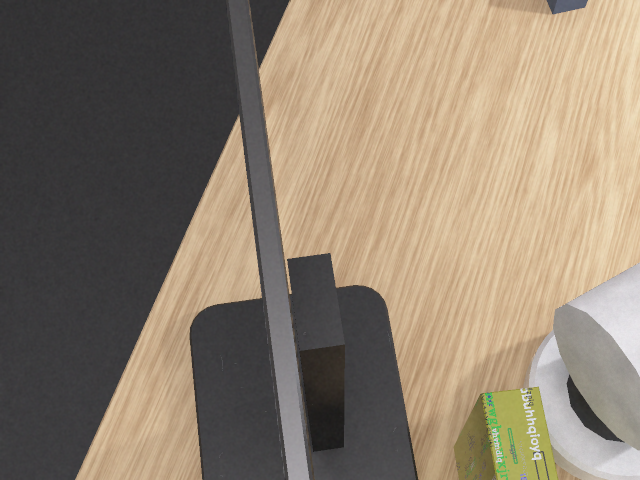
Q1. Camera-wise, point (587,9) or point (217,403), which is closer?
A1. Point (217,403).

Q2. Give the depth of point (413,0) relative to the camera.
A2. 962 mm.

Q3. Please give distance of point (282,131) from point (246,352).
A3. 221 mm.

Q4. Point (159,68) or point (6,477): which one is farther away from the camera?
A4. Point (159,68).

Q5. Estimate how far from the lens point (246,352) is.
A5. 806 mm.

